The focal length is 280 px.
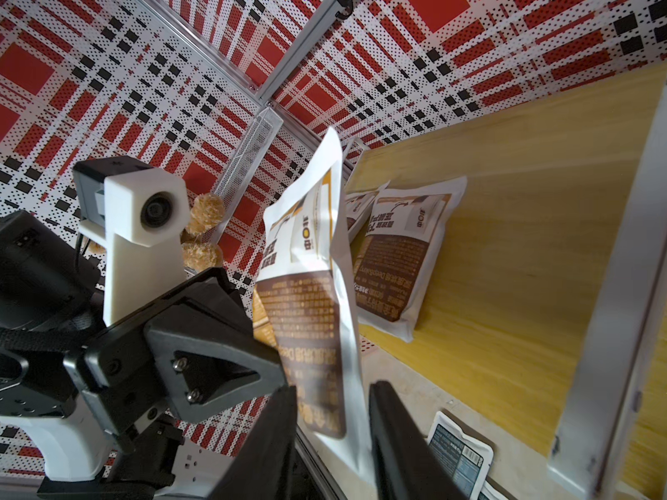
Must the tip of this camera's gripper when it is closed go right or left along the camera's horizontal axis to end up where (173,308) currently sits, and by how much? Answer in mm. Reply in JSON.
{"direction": "left", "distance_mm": 93}

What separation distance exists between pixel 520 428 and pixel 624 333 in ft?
0.193

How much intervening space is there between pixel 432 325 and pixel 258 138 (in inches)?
27.02

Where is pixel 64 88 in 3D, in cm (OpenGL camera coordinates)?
(-58.6, 32.6, -59.3)

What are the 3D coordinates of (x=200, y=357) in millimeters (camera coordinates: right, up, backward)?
(-79, -60, -166)

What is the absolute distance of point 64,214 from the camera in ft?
2.009

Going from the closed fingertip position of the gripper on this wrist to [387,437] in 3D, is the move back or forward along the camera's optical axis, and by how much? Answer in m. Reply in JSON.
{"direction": "back", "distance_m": 0.021}

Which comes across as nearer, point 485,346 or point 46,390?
point 485,346

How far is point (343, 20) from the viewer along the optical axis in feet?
1.660

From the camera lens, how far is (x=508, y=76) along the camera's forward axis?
48.6 centimetres

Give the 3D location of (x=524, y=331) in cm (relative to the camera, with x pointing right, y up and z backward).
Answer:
(9.6, -3.8, -14.3)

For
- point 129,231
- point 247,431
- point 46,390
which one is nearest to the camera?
point 129,231

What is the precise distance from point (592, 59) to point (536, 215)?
1.441 ft

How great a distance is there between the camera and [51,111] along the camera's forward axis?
1.921 feet

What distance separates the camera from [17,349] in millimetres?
197

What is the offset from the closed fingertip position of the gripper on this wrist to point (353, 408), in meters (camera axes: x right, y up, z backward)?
(0.008, -0.001, 0.000)

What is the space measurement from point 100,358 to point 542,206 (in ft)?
0.814

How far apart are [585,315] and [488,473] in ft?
1.307

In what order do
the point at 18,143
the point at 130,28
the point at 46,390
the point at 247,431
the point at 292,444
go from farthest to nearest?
1. the point at 247,431
2. the point at 130,28
3. the point at 18,143
4. the point at 46,390
5. the point at 292,444

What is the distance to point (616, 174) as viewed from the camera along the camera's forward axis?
143 millimetres

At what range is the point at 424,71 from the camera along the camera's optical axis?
542 mm

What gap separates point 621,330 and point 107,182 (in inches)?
8.62

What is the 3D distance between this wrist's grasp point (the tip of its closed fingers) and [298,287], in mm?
42

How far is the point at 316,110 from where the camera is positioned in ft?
2.567

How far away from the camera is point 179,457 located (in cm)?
42.8

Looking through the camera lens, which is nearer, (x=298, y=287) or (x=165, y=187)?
(x=298, y=287)

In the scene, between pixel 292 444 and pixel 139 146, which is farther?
pixel 139 146
